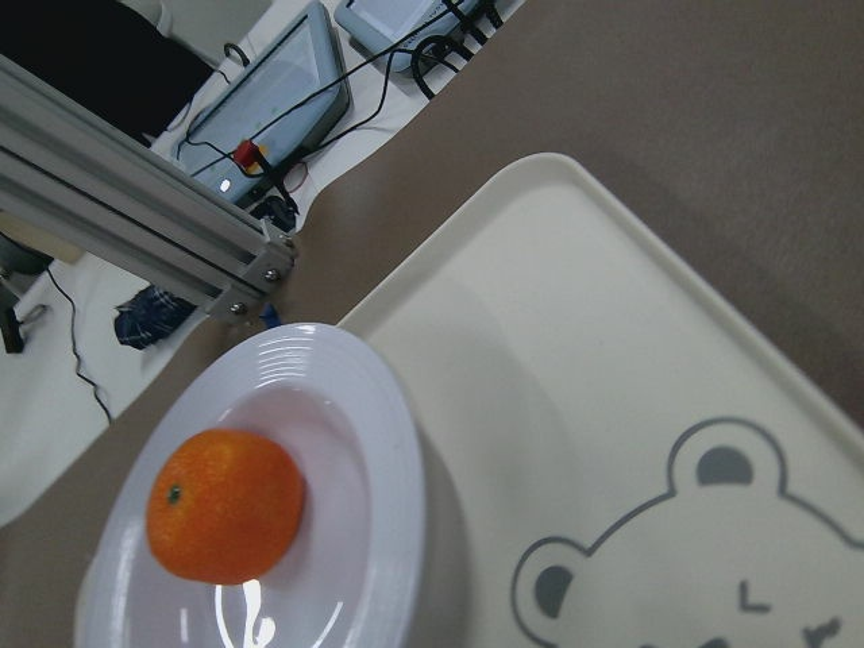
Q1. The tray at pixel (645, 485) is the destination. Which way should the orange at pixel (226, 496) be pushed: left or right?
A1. right

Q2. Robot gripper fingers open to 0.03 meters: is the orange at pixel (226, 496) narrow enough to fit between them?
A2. no

